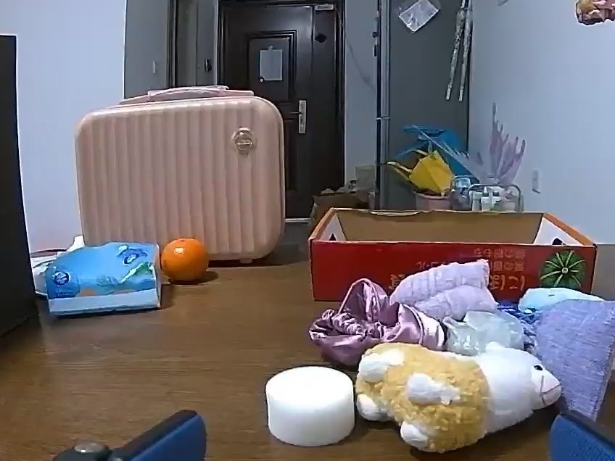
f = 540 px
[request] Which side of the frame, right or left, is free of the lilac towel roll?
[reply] Left
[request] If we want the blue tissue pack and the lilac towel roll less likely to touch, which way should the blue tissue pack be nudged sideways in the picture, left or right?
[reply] Left
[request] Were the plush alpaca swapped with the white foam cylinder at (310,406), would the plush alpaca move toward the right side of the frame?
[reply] No
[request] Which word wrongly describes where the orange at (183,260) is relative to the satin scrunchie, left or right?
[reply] Right
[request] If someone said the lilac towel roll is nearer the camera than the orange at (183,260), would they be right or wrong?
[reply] Right
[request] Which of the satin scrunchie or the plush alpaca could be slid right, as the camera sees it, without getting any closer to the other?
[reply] The plush alpaca
